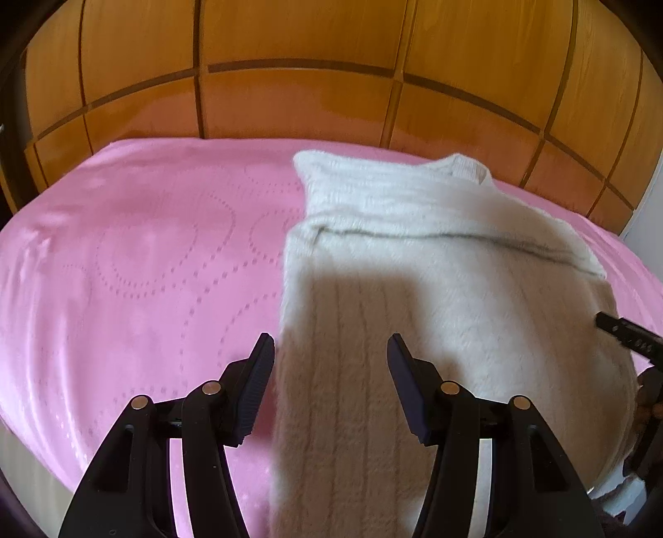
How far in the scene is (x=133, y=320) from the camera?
15.0cm

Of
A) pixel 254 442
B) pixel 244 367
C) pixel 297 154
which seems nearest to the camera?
pixel 244 367

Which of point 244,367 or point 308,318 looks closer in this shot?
point 244,367

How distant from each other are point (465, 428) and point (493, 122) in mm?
563

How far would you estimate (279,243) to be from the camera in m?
0.22

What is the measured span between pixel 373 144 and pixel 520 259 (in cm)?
35.2

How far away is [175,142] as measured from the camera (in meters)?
0.39

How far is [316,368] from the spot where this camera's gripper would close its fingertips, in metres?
0.02

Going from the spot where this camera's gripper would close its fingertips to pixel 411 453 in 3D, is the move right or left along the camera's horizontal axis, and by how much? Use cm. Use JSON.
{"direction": "right", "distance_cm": 4.4}

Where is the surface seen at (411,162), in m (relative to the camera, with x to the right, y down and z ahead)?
(0.146, -0.205, 0.413)

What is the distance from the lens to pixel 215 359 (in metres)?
0.15

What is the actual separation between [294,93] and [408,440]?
505 mm

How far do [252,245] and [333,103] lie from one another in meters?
0.34

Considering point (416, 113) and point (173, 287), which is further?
point (416, 113)

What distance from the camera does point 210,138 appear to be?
431mm

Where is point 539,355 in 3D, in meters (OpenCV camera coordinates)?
(0.168, 0.064, 0.147)

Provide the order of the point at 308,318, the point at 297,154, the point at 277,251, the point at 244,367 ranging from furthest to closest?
1. the point at 297,154
2. the point at 277,251
3. the point at 308,318
4. the point at 244,367

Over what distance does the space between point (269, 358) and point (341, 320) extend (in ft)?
0.23

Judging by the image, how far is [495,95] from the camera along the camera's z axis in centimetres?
32.7

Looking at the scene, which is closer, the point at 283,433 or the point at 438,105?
the point at 283,433

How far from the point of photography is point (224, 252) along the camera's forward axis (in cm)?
20.7

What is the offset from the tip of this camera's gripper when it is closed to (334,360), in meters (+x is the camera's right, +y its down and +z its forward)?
(0.003, 0.015, 0.014)

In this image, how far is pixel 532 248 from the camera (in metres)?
0.23

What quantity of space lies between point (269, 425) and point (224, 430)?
0.08m

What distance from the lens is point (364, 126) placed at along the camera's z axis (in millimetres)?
421

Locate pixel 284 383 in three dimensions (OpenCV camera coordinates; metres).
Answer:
(-0.025, 0.060, 0.132)

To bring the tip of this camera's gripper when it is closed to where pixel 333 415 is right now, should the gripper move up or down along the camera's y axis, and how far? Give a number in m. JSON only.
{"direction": "down", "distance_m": 0.040}
